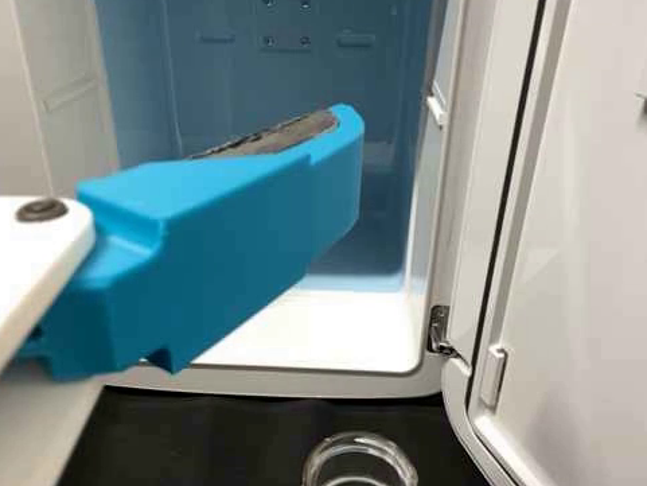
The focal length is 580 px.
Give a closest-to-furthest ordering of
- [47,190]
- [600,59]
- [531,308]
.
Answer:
[600,59], [531,308], [47,190]

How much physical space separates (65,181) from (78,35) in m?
0.083

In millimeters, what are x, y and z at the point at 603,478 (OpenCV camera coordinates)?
(118, 99, 253)

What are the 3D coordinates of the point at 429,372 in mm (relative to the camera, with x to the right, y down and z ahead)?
(67, 81, 372)

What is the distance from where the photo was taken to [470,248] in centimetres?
30.4

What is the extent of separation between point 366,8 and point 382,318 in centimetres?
24.6

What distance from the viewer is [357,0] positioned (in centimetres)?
46.3

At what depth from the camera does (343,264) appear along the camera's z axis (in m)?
0.478

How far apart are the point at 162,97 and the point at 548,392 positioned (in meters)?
0.369

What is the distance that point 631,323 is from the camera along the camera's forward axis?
222 mm

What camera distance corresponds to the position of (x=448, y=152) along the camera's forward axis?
29.7cm

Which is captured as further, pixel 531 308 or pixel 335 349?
pixel 335 349

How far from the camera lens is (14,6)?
0.901ft

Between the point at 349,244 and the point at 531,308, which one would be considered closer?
the point at 531,308

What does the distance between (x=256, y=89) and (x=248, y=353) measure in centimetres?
23.5

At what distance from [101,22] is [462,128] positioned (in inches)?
8.94

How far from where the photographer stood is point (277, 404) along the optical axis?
15.26 inches

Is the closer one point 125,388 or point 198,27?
point 125,388

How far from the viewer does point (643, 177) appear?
20.4 cm

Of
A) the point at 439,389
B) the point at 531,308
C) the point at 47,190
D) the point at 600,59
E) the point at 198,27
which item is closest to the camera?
the point at 600,59

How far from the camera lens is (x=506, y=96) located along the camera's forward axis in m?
0.258

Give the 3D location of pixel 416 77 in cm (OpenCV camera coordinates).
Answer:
(7.8, -13.9, 48.6)

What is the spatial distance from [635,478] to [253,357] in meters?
0.226
